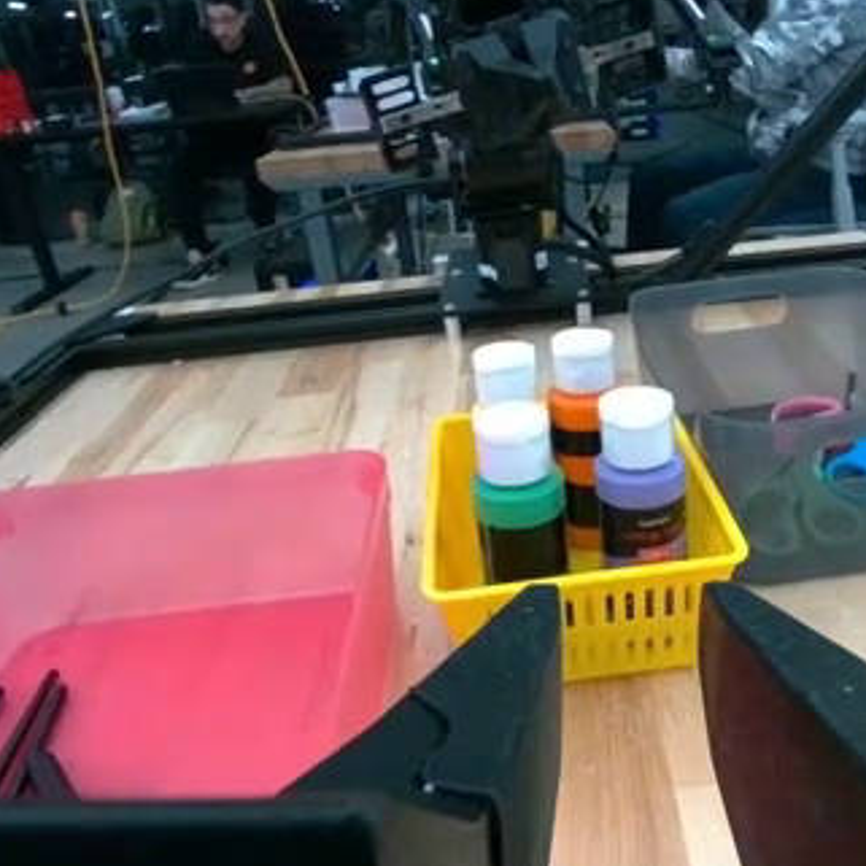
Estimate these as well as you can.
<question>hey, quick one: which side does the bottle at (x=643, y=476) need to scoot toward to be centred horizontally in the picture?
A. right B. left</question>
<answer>B</answer>
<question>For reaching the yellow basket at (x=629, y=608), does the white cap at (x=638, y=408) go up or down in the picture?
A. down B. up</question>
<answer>A</answer>
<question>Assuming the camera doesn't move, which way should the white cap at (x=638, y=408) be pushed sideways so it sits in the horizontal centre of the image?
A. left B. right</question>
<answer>A</answer>
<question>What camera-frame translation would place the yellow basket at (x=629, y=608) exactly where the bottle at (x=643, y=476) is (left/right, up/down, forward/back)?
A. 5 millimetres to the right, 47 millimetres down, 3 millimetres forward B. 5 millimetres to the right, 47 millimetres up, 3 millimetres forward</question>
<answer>B</answer>
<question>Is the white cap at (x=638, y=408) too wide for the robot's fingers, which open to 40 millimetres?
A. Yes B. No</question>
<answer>B</answer>
